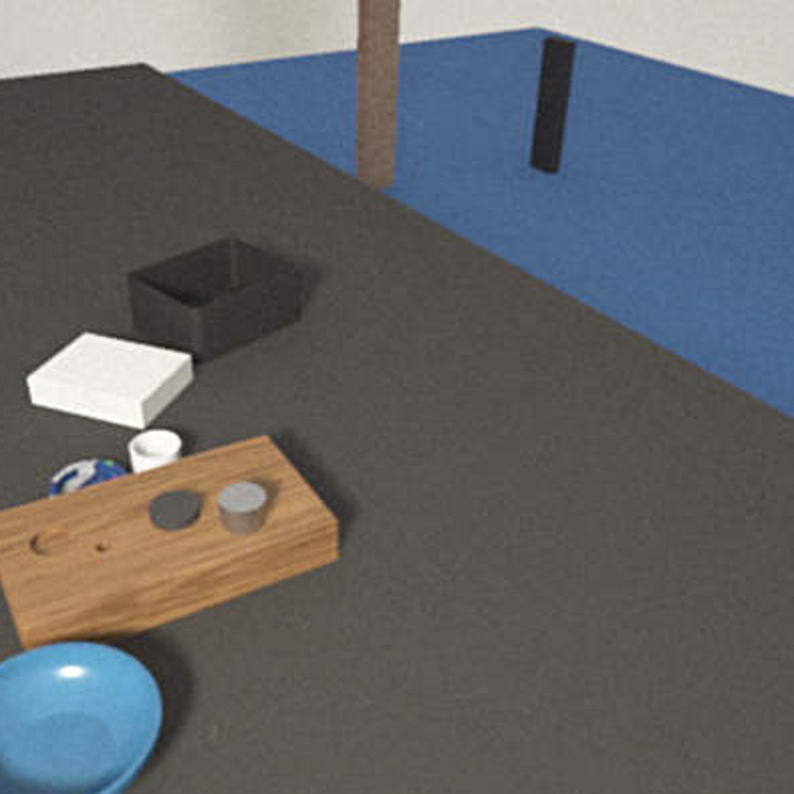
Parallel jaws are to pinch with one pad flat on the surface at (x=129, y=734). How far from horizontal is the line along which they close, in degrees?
60 deg
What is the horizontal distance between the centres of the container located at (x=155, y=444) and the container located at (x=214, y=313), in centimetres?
22 cm
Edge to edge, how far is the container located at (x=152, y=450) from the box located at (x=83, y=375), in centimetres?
4 cm
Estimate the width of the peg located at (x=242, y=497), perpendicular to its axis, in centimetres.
3 cm
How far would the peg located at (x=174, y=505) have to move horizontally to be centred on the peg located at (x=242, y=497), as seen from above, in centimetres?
4 cm
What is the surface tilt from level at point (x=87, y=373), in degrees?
0 deg
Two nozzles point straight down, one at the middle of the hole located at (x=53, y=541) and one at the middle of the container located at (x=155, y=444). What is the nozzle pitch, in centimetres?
12 cm
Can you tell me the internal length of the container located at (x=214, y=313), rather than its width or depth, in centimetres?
12 cm
